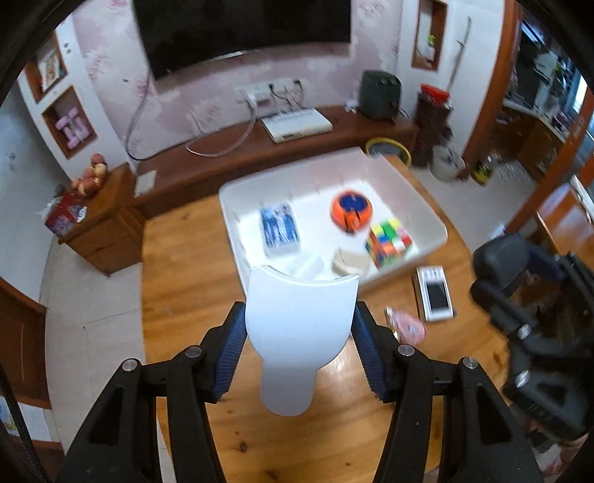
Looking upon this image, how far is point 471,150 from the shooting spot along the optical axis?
1.159 meters

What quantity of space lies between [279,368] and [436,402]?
1.048 feet

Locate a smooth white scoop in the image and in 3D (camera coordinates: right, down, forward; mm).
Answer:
(297, 334), at (0, 38, 95)

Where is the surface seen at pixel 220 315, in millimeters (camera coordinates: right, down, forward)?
(-122, 105, 336)

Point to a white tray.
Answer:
(238, 230)

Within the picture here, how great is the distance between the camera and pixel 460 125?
3.750 ft

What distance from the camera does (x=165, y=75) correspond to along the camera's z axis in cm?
73.2

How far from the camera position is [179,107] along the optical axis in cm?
95.7

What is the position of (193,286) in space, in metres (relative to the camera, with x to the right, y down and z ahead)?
(-0.181, 0.066, 0.362)

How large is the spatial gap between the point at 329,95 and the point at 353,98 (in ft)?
0.603

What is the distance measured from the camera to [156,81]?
76.5 cm

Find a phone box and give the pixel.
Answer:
(434, 294)

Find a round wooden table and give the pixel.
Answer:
(193, 260)

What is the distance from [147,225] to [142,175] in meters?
0.870

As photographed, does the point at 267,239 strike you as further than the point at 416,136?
No

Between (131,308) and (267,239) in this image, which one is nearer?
(267,239)

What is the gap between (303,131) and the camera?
1.033 m

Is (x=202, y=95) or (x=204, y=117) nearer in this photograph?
(x=202, y=95)

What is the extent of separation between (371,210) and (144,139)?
133.8cm

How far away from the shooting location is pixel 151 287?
14.27 inches

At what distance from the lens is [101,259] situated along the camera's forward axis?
0.967m
